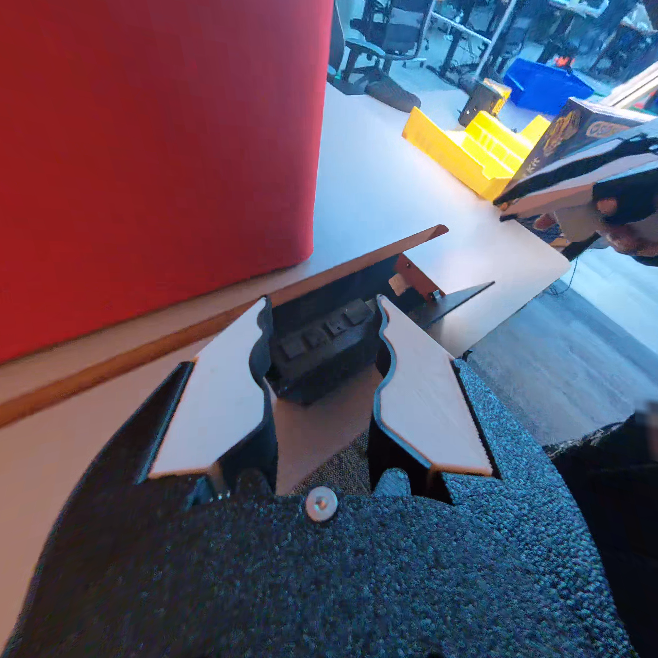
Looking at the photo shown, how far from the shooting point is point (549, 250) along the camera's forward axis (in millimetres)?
467

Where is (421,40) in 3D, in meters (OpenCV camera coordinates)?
(0.830, -2.602, 2.490)

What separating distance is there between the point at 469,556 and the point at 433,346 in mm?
65

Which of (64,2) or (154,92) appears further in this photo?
(154,92)

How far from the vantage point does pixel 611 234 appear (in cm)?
25.3

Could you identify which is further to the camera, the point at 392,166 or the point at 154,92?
the point at 392,166

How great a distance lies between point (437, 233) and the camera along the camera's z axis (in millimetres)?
467

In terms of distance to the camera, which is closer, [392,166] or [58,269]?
[58,269]

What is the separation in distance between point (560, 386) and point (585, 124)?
125.5 cm

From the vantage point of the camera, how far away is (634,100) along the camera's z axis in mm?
580

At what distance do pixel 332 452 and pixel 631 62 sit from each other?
6.804 m

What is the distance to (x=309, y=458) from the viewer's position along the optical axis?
0.231 m

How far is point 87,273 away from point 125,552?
217mm

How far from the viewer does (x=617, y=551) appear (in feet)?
0.795

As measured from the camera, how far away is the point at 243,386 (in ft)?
0.272

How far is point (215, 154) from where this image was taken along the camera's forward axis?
7.03 inches

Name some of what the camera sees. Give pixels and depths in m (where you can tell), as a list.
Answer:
- yellow bin [473, 149]
- white desk [374, 185]: 0.480 m
- blue bin [545, 85]: 1.087 m
- plain red panel [156, 142]: 0.155 m
- black button panel [320, 334]: 0.395 m

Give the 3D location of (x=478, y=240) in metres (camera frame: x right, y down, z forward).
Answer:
(0.243, -0.144, 0.448)
